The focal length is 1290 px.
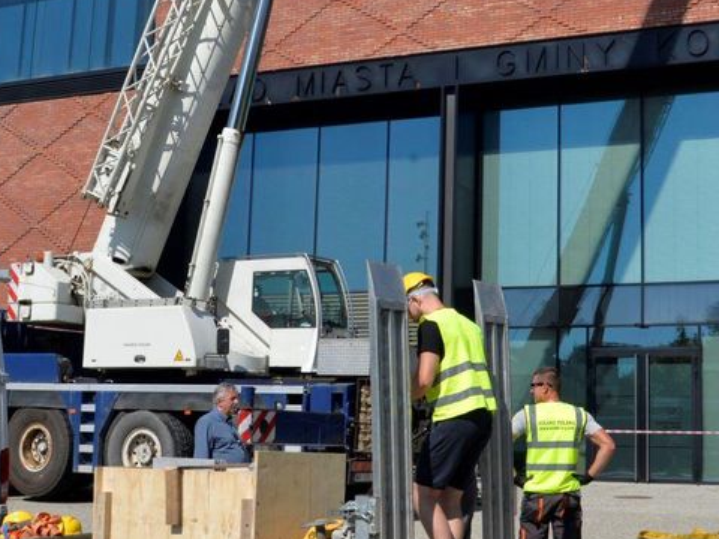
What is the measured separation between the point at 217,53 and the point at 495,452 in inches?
412

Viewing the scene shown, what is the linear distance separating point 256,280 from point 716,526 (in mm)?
6334

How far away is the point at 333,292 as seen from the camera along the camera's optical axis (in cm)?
1632

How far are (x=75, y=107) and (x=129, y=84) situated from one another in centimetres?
778

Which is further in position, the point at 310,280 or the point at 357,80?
the point at 357,80

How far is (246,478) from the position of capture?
6816 mm

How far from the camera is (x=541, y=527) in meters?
7.90

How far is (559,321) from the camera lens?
21.5 meters

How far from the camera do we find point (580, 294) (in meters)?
21.4

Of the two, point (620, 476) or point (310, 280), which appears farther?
point (620, 476)

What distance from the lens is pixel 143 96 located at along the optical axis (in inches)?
680

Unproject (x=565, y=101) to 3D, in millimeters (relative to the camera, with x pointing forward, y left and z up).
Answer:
(21830, -3518, 2876)

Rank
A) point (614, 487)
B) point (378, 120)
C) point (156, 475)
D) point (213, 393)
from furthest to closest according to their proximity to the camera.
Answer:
point (378, 120) → point (614, 487) → point (213, 393) → point (156, 475)

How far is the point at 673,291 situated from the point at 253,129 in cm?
872

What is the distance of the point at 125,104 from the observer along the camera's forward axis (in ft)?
58.2

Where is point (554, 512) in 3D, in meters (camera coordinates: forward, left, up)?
(7.88, -1.19, -1.47)

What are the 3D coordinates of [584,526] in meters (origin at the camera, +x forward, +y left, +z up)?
(14.33, -2.49, -2.82)

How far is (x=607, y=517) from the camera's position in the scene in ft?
49.9

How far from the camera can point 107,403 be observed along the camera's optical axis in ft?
53.0

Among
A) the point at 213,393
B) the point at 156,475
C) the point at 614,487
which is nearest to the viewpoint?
the point at 156,475

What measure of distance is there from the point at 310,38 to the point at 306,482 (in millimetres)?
17376

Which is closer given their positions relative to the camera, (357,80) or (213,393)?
(213,393)

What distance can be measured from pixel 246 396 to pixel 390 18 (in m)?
9.97
